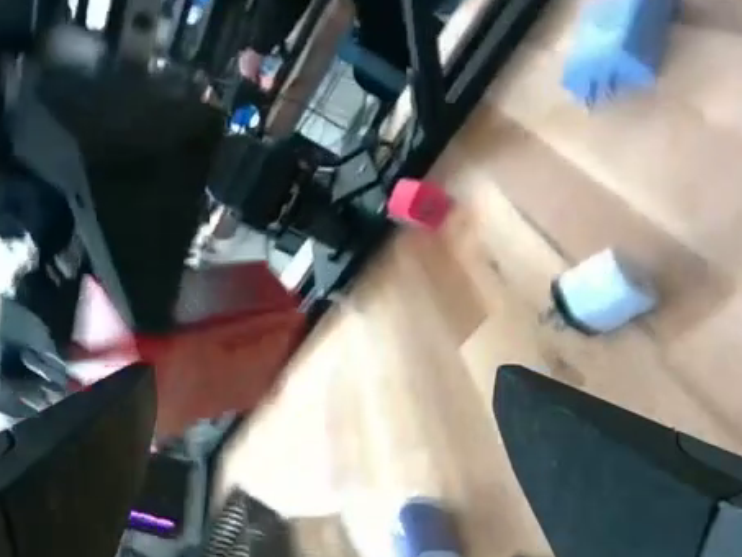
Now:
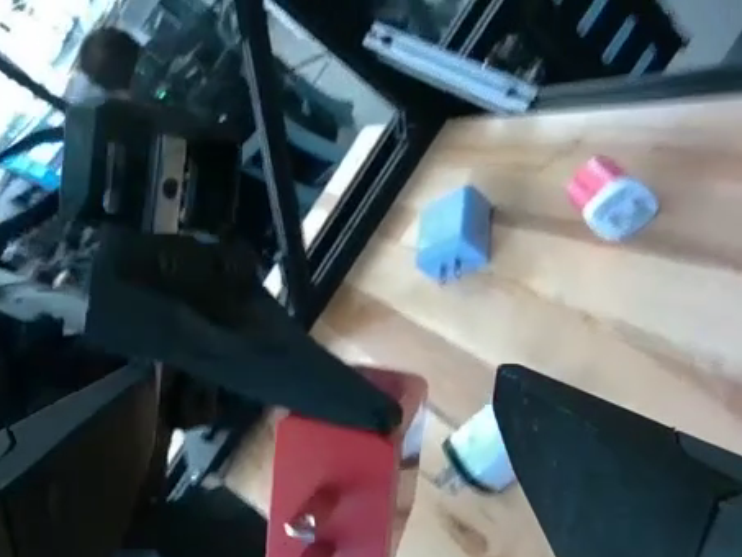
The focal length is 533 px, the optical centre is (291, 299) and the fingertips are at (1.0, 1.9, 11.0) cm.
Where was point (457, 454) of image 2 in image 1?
[562, 298]
